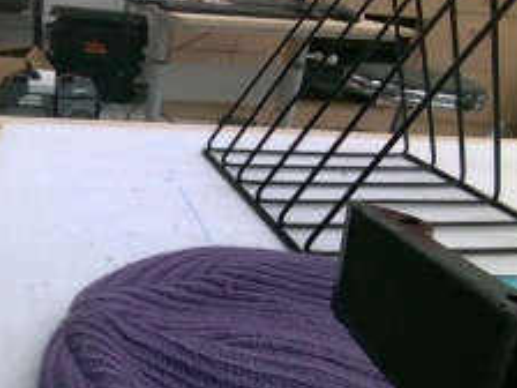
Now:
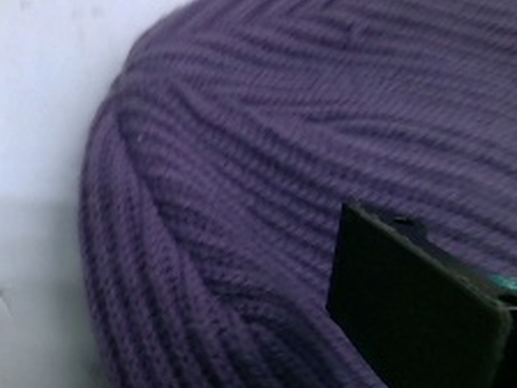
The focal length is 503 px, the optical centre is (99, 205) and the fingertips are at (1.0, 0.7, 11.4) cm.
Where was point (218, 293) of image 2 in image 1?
out of view
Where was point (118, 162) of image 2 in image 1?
[69, 366]
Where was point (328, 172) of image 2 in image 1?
[224, 370]
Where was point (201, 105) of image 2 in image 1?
[127, 329]
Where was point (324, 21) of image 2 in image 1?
[206, 280]
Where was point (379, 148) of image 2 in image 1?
[256, 354]
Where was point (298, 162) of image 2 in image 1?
[201, 365]
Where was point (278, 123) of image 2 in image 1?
[183, 341]
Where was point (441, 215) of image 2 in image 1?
out of view
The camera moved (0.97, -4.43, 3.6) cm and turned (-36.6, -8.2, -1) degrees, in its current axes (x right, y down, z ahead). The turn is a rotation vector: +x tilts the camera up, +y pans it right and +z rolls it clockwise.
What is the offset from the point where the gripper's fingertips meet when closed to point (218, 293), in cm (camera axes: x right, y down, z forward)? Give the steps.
Same point in image 1: out of view, so can't triangulate
Estimated depth ≈ 10.8 cm
Right of the camera = (x − centre x) × depth ÷ focal length = (218 − 99) × 10.8 ÷ 503 = 2.6 cm
Down from the camera = (y − centre y) × depth ÷ focal length = (293 − 205) × 10.8 ÷ 503 = 1.9 cm
Offset = (right, down, depth) − fingertips = (2.6, 1.9, 10.8) − (1.0, 0.7, 11.4) = (1.6, 1.2, -0.6) cm
Is that point where the fingertips would close? yes
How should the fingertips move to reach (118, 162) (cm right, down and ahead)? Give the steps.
Same point in image 1: (69, 366)
Lens distortion: small
Corrected for the turn = (69, 366) rotated by (36.6, 8.2, 1) degrees = (144, 33)
Shift in y = 33 − 162 = -129 px
Pixels from centre = 33 − 205 = -172 px
Depth = (focal length × move down − pixels from centre × move ahead) ÷ shift = (503 × (-4.43) − (-172) × 3.6) ÷ (-129) = (-2228.29 − (-619.2)) ÷ (-129) = -1609.09 ÷ (-129) = 12.5 cm
Right of the camera = (x − centre x) × depth ÷ focal length = (118 − 99) × 12.5 ÷ 503 = 0.5 cm
Down from the camera = (y − centre y) × depth ÷ focal length = (162 − 205) × 12.5 ÷ 503 = -1.1 cm
Offset = (right, down, depth) − fingertips = (0.5, -1.1, 12.5) − (1.0, 0.7, 11.4) = (-0.5, -1.8, 1.1) cm
Is that point where the fingertips would close? no
